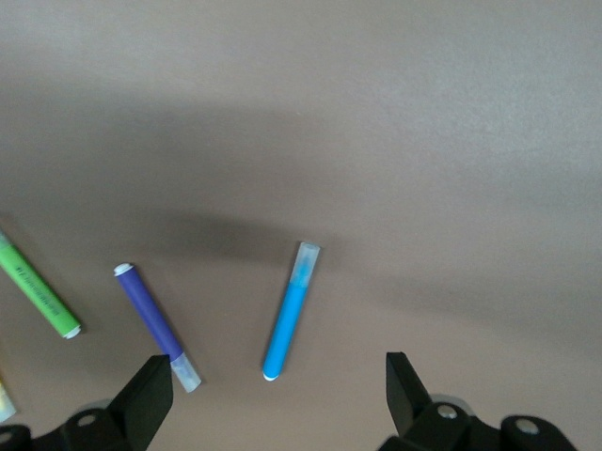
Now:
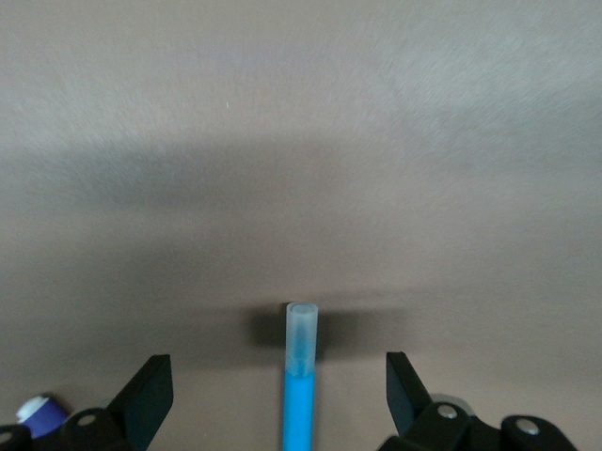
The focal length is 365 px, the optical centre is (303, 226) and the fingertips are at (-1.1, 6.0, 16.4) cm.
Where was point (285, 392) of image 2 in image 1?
[286, 295]
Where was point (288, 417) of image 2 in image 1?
[284, 311]
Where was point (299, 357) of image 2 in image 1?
[301, 275]
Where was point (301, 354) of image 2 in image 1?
[303, 273]
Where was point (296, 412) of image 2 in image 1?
[290, 309]
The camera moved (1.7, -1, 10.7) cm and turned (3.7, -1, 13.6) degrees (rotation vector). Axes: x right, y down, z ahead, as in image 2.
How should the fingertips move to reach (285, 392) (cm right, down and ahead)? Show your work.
Same point in image 1: (286, 295)
Lens distortion: small
Corrected for the turn = (286, 295) rotated by (-3.7, 1, -13.6) degrees = (312, 321)
Shift in y = 321 - 392 = -71 px
Pixels from centre = 321 - 226 = 95 px
Depth = (focal length · move down - pixels from centre · move ahead) / shift = (365 · (-1) - 95 · 10.7) / (-71) = (-365 - 1016.5) / (-71) = -1381.5 / (-71) = 19.5 cm
Right of the camera = (x - centre x) · depth / focal length = (285 - 303) · 19.5 / 365 = -1.0 cm
Down from the camera = (y - centre y) · depth / focal length = (392 - 226) · 19.5 / 365 = 8.9 cm
From the fingertips = (right, down, depth) - fingertips = (-1.0, 8.9, 19.5) - (-1.1, 6.0, 16.4) = (0.1, 2.9, 3.1) cm
Between the fingers? no
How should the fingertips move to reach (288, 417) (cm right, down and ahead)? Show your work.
Same point in image 1: (284, 311)
Lens distortion: small
Corrected for the turn = (284, 311) rotated by (-3.7, 1, -13.6) degrees = (314, 337)
Shift in y = 337 - 417 = -80 px
Pixels from centre = 337 - 226 = 111 px
Depth = (focal length · move down - pixels from centre · move ahead) / shift = (365 · (-1) - 111 · 10.7) / (-80) = (-365 - 1187.7) / (-80) = -1552.7 / (-80) = 19.4 cm
Right of the camera = (x - centre x) · depth / focal length = (288 - 303) · 19.4 / 365 = -0.8 cm
Down from the camera = (y - centre y) · depth / focal length = (417 - 226) · 19.4 / 365 = 10.2 cm
From the fingertips = (right, down, depth) - fingertips = (-0.8, 10.2, 19.4) - (-1.1, 6.0, 16.4) = (0.3, 4.2, 3.0) cm
Between the fingers? no
